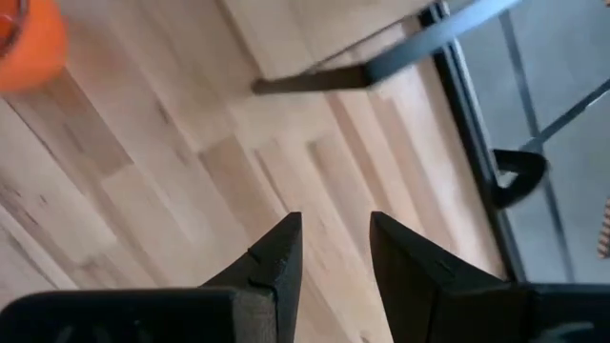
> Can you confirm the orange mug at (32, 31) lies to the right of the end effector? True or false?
False
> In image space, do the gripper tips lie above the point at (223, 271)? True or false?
True
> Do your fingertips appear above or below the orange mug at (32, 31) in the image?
Below
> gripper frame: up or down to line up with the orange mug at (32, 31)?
Up
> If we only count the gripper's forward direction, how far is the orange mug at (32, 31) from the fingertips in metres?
0.064 m
